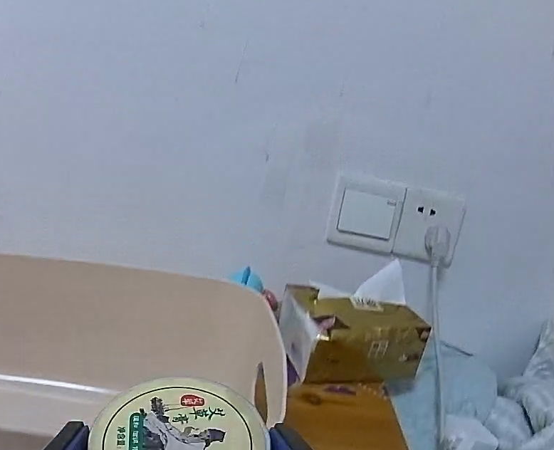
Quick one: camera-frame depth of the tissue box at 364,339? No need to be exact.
roughly 50 cm
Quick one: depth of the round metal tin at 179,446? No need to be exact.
roughly 12 cm
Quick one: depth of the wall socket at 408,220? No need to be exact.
roughly 65 cm
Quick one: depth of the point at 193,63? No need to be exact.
roughly 59 cm
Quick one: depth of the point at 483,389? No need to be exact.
roughly 60 cm
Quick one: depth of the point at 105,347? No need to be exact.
roughly 40 cm
